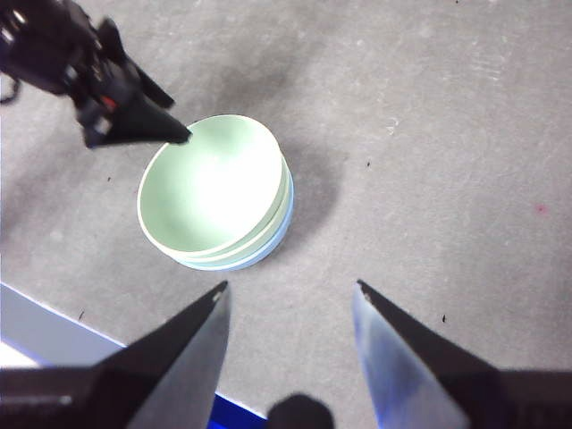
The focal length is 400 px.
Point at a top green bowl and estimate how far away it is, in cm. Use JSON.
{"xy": [209, 188], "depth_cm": 39.9}
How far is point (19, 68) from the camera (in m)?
0.25
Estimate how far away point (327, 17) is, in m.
0.51
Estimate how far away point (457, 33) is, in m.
0.46
